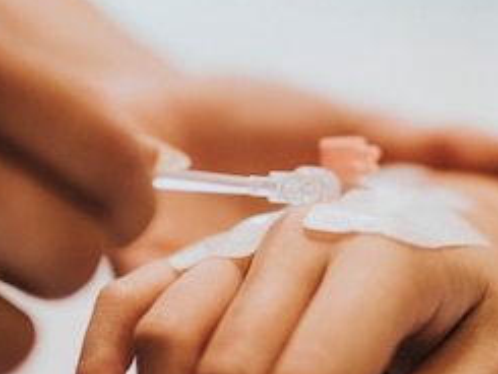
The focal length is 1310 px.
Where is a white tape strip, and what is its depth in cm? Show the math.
Position in the image: (358, 212)
Edge pixels: (171, 257), (468, 204)
Apparent size = √((468 - 171)² + (257 - 204)²) = 302 px
True size ≈ 8.0 cm
Depth = focal length · true size / apparent size = 1310 · 8.0 / 302 = 34.7 cm
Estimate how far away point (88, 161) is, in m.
0.275
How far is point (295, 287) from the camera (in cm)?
31.3
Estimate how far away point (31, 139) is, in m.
0.267
